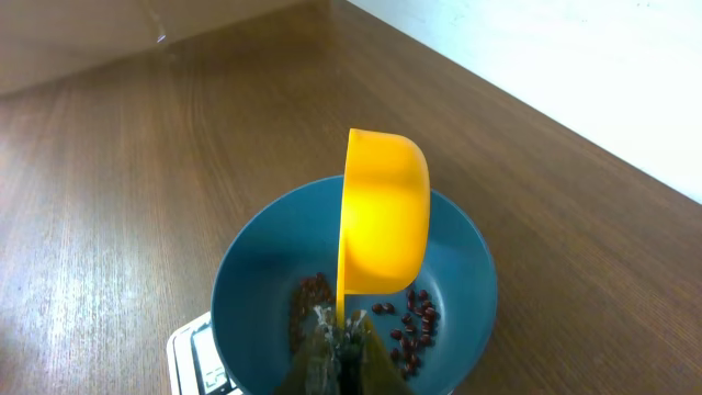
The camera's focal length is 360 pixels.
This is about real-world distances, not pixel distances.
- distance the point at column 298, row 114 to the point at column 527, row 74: 31.5 cm
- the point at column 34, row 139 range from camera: 58.8 cm
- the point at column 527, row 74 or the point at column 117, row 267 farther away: The point at column 527, row 74
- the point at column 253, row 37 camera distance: 76.6 cm
